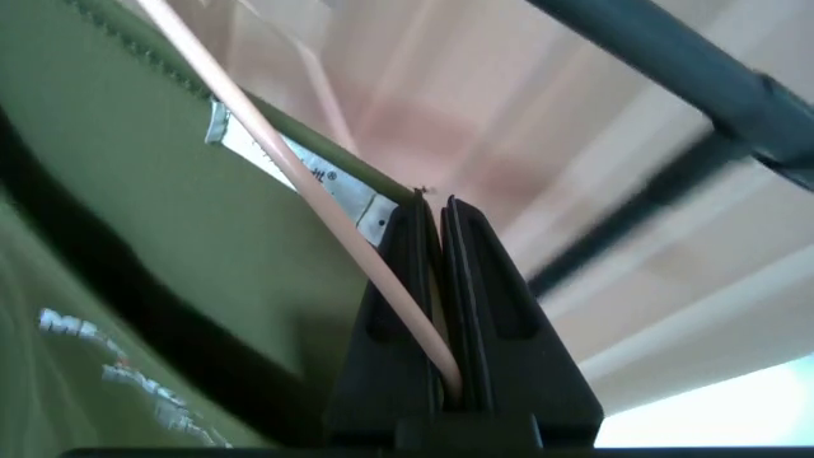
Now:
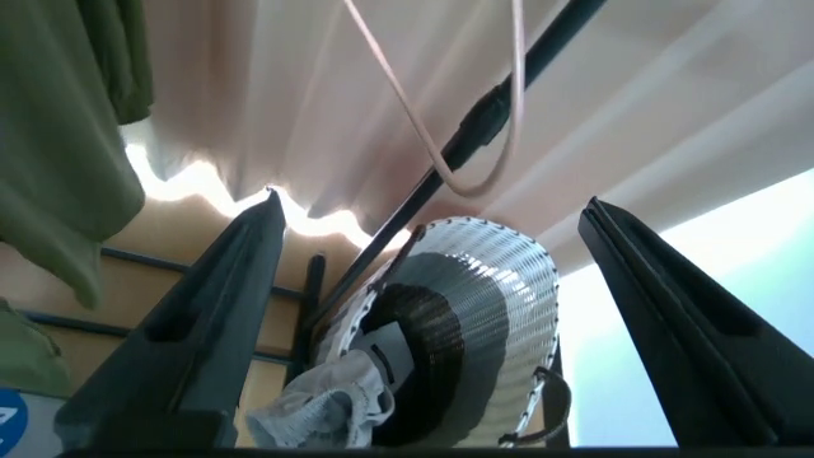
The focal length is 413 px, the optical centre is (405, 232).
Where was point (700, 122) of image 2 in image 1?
[665, 314]
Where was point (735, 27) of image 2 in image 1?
[680, 247]
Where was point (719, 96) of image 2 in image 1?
[678, 295]
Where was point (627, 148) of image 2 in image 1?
[600, 330]
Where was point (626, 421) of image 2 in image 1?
out of view
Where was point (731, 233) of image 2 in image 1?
[717, 415]
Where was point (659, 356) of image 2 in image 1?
on the gripper
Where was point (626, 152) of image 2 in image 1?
[600, 333]
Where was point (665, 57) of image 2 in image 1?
[623, 264]
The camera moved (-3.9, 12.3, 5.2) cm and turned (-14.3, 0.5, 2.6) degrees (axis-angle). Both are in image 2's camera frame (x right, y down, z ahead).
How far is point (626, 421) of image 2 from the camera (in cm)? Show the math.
Same point in image 1: out of view, so can't triangulate
Depth by eye ≈ 92.1 cm
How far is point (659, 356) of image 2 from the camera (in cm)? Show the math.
Same point in image 1: it moves with the camera, so can't triangulate
Depth by eye ≈ 14.2 cm
